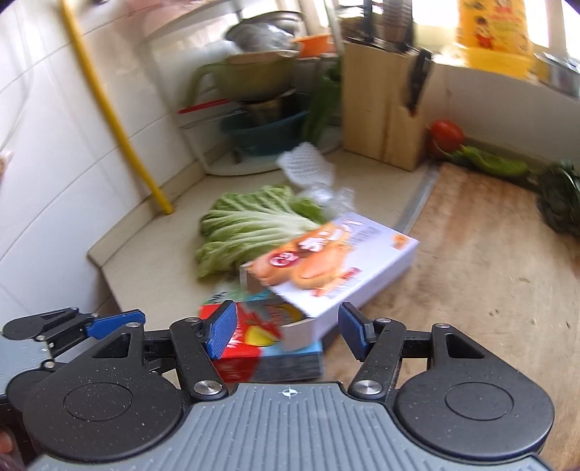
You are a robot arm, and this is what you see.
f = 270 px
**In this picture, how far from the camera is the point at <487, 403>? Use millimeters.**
43 millimeters.

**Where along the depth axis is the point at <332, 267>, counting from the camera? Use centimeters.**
22.0 centimeters.

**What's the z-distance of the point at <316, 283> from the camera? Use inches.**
8.1 inches.

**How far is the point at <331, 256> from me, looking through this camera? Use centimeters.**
23.3 centimeters.

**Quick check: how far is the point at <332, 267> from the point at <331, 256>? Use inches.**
0.6 inches.

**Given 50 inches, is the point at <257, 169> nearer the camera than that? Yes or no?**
Yes.

